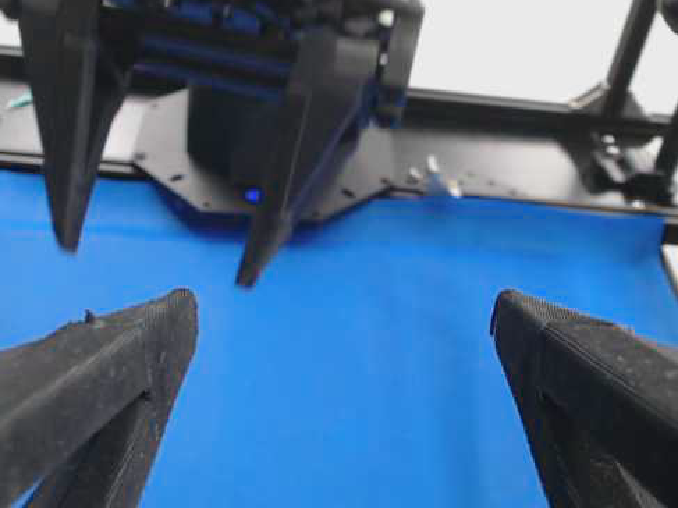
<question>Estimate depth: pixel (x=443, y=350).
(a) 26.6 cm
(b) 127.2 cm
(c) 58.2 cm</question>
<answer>(c)</answer>
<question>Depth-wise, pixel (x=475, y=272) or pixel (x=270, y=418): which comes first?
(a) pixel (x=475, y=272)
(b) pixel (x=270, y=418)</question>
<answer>(b)</answer>
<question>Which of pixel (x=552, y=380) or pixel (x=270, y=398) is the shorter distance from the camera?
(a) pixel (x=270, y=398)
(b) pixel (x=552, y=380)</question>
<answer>(b)</answer>
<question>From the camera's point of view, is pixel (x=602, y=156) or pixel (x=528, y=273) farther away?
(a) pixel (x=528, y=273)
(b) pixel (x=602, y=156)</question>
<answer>(b)</answer>
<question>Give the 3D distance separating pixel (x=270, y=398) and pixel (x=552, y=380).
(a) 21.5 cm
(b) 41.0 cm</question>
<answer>(b)</answer>
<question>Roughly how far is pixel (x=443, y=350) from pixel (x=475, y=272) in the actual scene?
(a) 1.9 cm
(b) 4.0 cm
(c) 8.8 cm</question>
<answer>(c)</answer>
